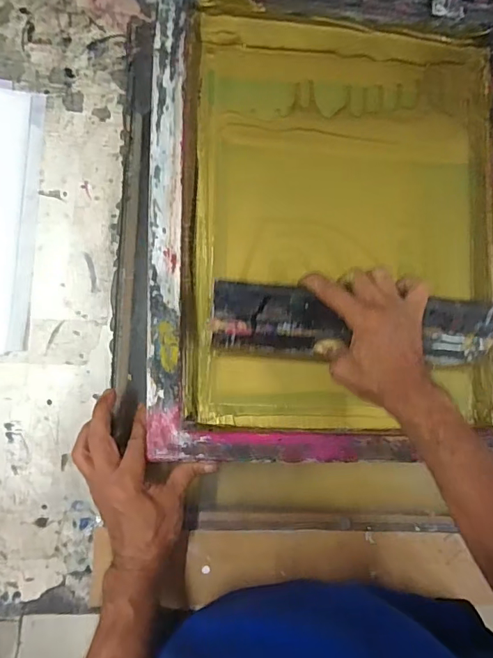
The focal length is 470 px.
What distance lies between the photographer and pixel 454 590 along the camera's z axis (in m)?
0.47

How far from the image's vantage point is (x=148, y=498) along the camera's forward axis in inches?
16.88

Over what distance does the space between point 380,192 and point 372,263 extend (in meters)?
0.08

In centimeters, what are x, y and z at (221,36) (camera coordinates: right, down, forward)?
(-2.6, -31.6, 52.5)

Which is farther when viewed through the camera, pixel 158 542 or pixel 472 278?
pixel 472 278

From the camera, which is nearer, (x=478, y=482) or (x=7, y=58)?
(x=478, y=482)

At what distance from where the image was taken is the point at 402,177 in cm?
51.8

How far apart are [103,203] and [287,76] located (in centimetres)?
24.7

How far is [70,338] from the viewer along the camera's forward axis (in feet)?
1.62

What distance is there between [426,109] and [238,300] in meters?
0.32

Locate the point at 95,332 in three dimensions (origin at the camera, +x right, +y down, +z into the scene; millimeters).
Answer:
(-154, 4, 497)

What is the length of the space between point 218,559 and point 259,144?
44.1 centimetres

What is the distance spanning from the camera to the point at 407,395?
394 millimetres

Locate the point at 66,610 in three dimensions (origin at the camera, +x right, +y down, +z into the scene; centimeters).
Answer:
(-17.6, 27.6, 46.4)

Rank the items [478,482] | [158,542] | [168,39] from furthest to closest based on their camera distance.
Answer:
[168,39]
[158,542]
[478,482]

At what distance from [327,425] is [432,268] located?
0.21 m

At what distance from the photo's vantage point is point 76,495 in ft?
1.57

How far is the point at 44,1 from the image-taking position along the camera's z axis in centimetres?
52.3

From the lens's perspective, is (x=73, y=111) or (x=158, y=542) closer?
(x=158, y=542)

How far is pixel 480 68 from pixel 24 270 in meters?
0.55

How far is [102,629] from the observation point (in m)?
0.40

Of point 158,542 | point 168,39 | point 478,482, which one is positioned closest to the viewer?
point 478,482

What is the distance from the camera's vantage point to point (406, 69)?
533 millimetres
